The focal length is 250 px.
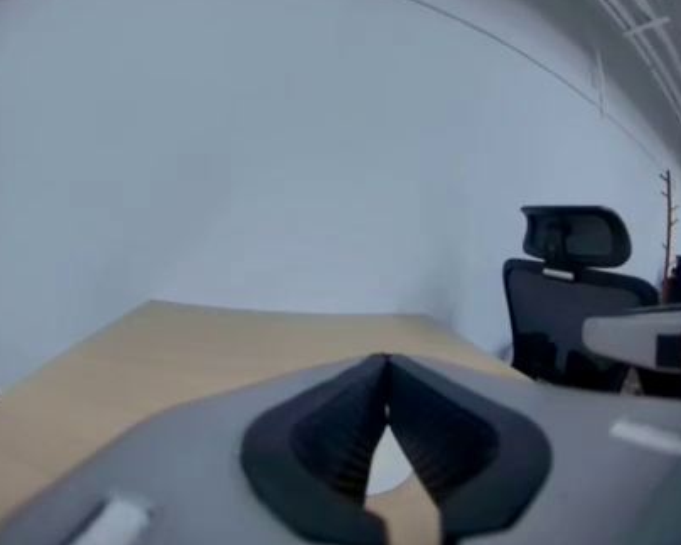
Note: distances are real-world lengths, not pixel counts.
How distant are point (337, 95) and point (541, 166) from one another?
1062mm

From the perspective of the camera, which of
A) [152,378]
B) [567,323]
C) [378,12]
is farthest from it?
[378,12]

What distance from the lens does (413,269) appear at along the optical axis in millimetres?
936

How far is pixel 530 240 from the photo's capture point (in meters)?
0.647

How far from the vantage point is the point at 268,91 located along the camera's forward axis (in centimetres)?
72.1

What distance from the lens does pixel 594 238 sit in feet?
1.488

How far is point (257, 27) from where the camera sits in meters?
0.655

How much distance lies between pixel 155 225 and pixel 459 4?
5.298ft

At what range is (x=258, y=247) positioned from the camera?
82.3 cm

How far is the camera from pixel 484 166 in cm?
91.0

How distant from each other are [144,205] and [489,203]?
4.311ft

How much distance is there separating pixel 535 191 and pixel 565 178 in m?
0.313

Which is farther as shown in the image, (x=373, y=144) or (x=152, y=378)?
(x=373, y=144)

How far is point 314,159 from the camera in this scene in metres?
0.795

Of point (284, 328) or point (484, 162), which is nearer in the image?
point (284, 328)

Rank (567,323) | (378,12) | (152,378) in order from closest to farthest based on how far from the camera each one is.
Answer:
(152,378) → (567,323) → (378,12)

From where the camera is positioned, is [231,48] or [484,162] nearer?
[231,48]

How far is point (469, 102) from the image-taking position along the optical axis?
843 mm

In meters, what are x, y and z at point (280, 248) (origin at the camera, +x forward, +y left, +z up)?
(0.836, 0.198, 0.075)

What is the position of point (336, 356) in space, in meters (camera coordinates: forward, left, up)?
(0.617, 0.012, -0.205)

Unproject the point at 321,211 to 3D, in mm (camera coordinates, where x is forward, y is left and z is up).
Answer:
(834, 67, 202)

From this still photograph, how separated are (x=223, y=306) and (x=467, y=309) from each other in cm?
95.7

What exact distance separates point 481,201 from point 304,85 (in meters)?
0.835
